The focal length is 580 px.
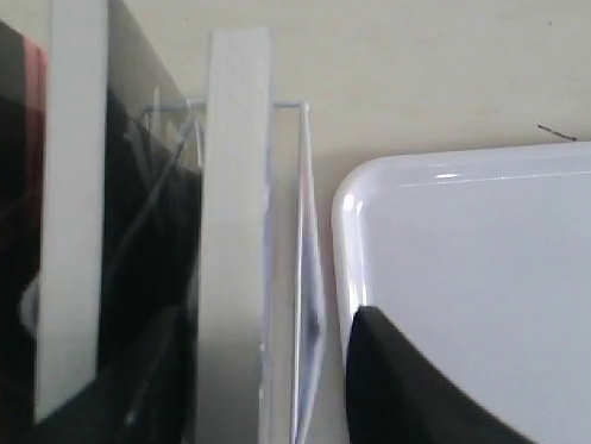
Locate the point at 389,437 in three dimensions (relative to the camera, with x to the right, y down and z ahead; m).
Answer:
(0.014, 0.033, 0.092)

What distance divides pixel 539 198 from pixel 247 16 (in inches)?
7.38

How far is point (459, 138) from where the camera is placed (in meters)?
0.33

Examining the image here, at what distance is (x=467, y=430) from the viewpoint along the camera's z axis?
0.258 ft

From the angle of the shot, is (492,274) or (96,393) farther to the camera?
(492,274)

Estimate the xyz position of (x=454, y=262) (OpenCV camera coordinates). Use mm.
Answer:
(84, 21, 316)

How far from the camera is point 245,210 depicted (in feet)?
0.29

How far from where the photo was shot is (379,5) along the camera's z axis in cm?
32.9

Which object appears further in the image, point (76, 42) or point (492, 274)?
point (492, 274)

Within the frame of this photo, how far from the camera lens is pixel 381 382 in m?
0.10

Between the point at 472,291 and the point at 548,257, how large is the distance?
0.04m

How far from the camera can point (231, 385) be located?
0.09 m

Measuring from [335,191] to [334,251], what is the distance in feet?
0.11

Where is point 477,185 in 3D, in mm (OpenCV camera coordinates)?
(97, -20, 318)

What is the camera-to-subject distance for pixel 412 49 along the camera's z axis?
32.8 centimetres

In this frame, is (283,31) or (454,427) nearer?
(454,427)

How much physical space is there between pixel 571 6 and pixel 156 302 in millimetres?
311

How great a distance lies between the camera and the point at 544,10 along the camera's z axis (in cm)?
33.2

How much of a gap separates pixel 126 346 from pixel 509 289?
0.26 meters

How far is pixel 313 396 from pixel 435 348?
69mm

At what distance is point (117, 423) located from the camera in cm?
7.5
